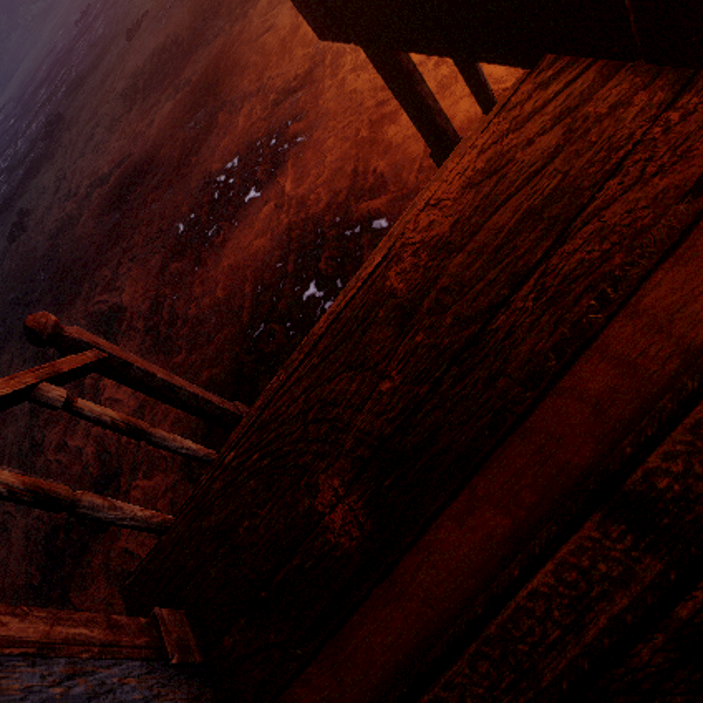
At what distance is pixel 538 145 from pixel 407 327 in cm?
44

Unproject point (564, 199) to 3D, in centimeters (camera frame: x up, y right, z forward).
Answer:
(27, 39, 98)

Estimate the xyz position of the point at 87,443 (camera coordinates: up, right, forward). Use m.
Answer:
(-0.71, -1.97, 4.00)

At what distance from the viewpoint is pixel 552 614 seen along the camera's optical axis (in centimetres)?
69

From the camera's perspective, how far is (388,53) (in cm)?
216

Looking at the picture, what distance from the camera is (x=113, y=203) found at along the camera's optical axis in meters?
6.17

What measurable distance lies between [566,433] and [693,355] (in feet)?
0.69

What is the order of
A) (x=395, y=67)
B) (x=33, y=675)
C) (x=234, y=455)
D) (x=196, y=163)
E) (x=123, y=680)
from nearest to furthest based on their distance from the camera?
(x=33, y=675) → (x=123, y=680) → (x=234, y=455) → (x=395, y=67) → (x=196, y=163)

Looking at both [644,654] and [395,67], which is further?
[395,67]

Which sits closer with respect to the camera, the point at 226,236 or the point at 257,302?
the point at 257,302

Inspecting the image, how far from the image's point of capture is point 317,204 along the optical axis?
3468 millimetres

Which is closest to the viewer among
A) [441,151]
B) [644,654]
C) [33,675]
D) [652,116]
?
[644,654]

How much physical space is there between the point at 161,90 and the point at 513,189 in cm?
691

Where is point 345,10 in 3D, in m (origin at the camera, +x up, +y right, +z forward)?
(1.01, -0.01, 1.75)

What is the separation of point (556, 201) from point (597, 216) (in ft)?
0.32

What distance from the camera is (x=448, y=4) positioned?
1325 mm

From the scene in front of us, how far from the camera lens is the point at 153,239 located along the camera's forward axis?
195 inches

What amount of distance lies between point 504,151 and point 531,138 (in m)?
0.06

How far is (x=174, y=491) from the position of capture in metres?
3.06

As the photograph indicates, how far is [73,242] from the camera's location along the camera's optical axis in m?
6.44

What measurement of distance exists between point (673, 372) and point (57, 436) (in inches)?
183

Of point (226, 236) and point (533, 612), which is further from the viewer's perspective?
point (226, 236)

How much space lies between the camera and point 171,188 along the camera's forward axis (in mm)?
5256
